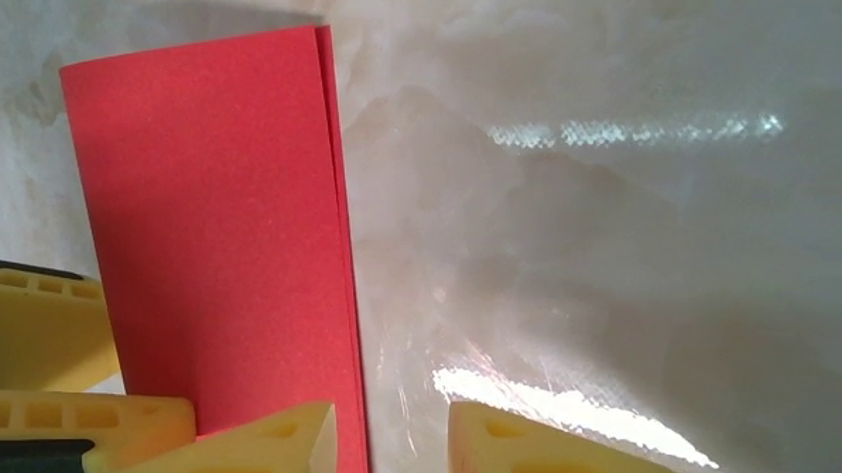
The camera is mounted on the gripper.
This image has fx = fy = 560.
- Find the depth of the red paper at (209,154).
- 14.5 cm
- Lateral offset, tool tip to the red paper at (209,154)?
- left by 4.8 cm
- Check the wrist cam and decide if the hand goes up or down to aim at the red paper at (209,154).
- up
